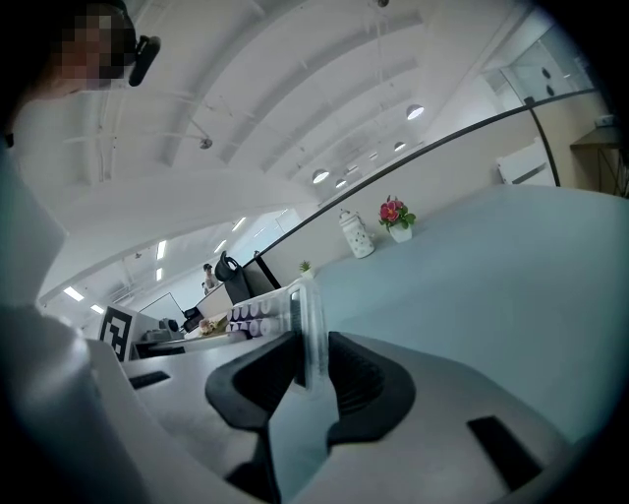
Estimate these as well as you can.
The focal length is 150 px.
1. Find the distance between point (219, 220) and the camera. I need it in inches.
Point (219, 220) has a depth from the camera of 107.3 inches.
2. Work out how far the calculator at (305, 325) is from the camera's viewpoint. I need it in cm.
Looking through the camera, the calculator at (305, 325) is about 10.3 centimetres away.
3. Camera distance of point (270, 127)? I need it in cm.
The camera is separated from point (270, 127) by 265.7 centimetres.
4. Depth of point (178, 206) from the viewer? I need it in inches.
Point (178, 206) is at a depth of 80.4 inches.
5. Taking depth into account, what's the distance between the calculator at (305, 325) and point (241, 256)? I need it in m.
From the calculator at (305, 325) to point (241, 256) it is 7.094 metres.
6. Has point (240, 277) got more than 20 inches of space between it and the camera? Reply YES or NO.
YES.
